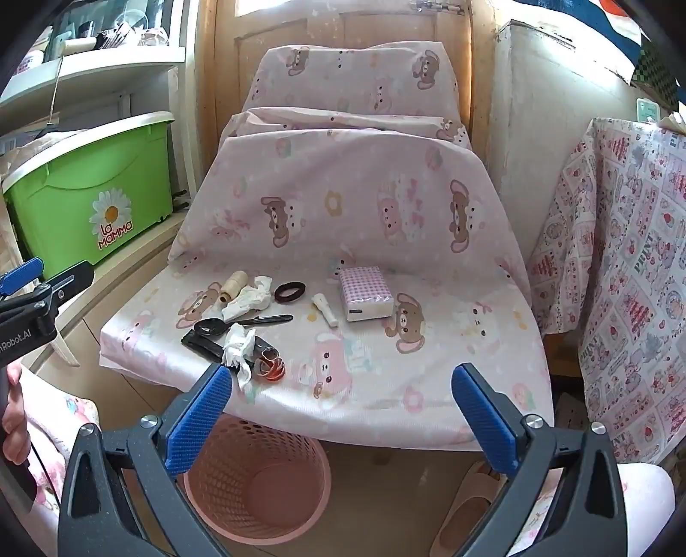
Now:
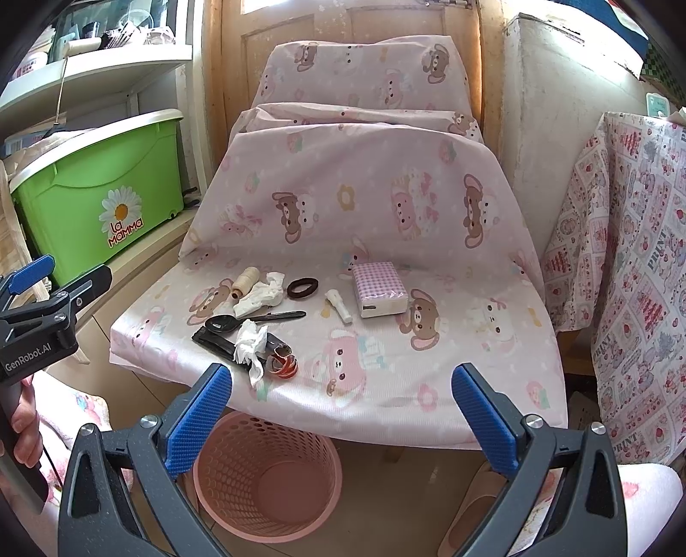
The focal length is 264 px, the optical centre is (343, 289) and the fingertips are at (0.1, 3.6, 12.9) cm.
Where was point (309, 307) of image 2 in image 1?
[296, 311]
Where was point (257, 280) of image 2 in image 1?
[245, 284]
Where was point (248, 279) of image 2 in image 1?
[236, 283]
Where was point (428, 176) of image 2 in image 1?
[415, 182]
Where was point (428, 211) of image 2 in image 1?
[414, 216]
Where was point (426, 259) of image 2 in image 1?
[412, 263]
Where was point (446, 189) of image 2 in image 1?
[432, 194]
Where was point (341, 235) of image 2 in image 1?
[328, 240]
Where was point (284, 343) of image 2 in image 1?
[271, 346]
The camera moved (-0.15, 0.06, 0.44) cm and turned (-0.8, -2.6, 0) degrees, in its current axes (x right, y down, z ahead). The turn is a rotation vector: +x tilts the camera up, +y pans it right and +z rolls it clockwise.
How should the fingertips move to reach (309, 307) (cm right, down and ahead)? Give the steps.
Match in image 1: (296, 311)
Lens distortion: small
Without the rotation = (296, 311) rotated by (0.8, 2.6, 0) degrees = (308, 307)
Disparity in x = 308 - 309 = -1 px, too small to triangulate
Estimated depth ≈ 30.9 cm
Right of the camera = (x - centre x) · depth / focal length = (309 - 343) · 30.9 / 264 = -4.0 cm
Down from the camera = (y - centre y) · depth / focal length = (307 - 289) · 30.9 / 264 = 2.1 cm
Offset = (right, down, depth) - fingertips = (-4.0, 2.1, 30.9) - (0.1, 3.6, 12.9) = (-4.1, -1.5, 18.0) cm
Between the fingers? no
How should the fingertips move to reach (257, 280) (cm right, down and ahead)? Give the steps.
Match in image 1: (245, 284)
Lens distortion: small
Without the rotation = (245, 284) rotated by (0.8, 2.6, 0) degrees = (258, 280)
Disparity in x = 258 - 257 = 1 px, too small to triangulate
Estimated depth ≈ 34.1 cm
Right of the camera ≈ -11.5 cm
Down from the camera ≈ -1.2 cm
Offset = (right, down, depth) - fingertips = (-11.5, -1.2, 34.1) - (0.1, 3.6, 12.9) = (-11.6, -4.8, 21.2) cm
Between the fingers? no
